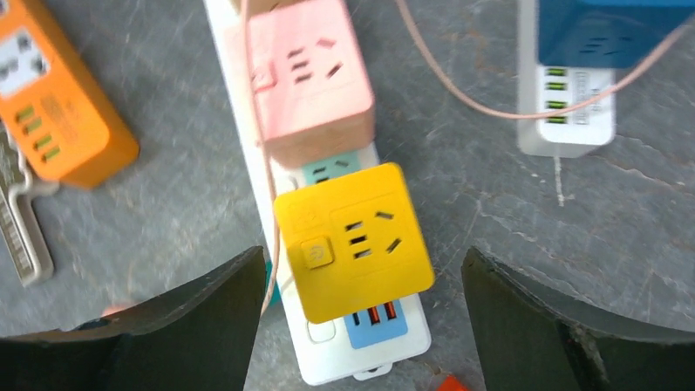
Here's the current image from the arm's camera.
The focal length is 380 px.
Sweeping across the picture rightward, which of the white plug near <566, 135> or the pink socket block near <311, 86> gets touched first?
The pink socket block
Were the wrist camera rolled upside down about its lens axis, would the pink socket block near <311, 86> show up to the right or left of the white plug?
Right
